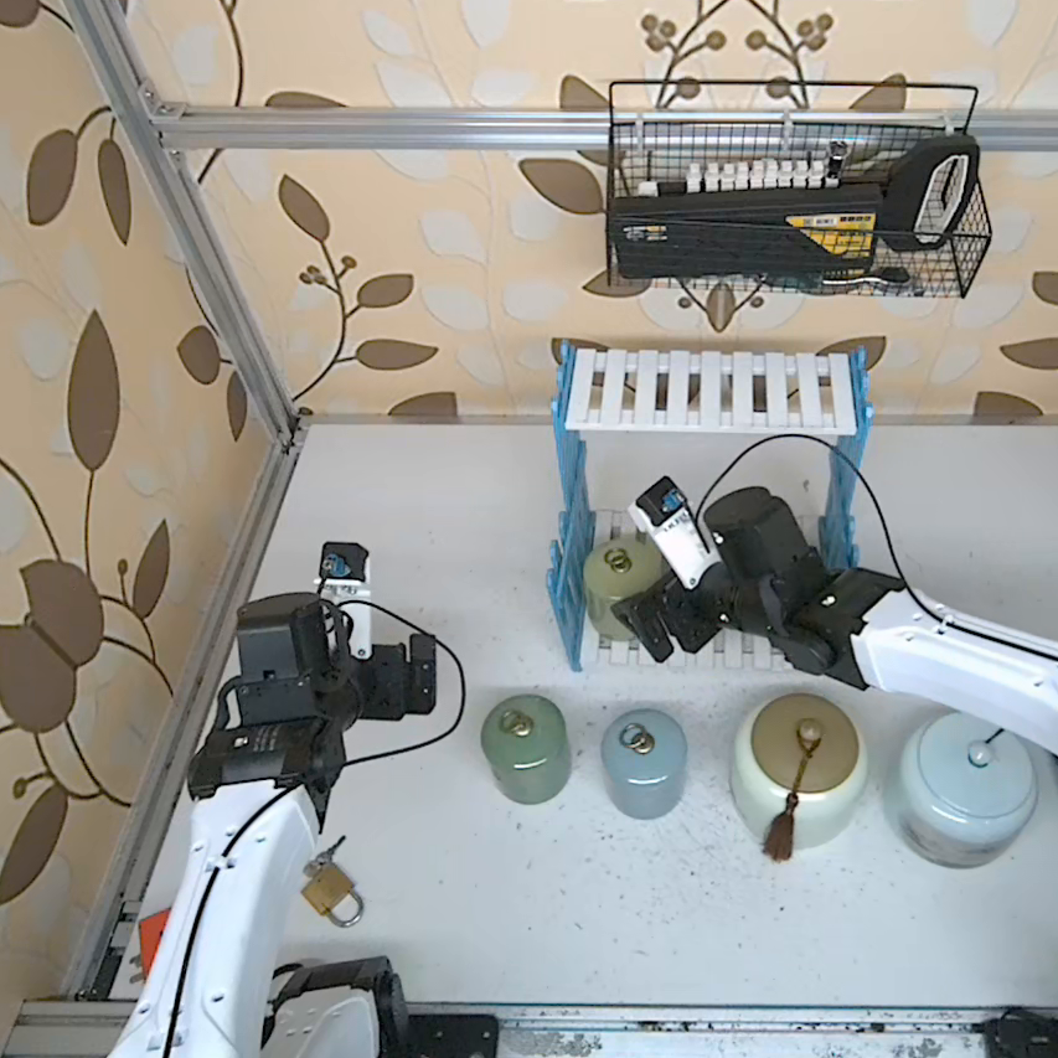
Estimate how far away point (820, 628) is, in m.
0.652
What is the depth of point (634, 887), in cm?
85.5
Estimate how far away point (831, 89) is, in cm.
91.0
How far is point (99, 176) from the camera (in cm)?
89.1
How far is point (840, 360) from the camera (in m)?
0.895
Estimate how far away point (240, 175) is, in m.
0.995
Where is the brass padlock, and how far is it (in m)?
(333, 882), 0.851 m
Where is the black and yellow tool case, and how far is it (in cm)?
(925, 204), 88.4 cm
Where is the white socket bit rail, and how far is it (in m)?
(702, 179), 0.845 m
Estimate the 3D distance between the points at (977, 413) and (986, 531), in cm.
22.5
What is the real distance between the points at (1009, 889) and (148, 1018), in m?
0.722
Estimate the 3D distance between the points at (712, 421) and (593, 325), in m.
0.347
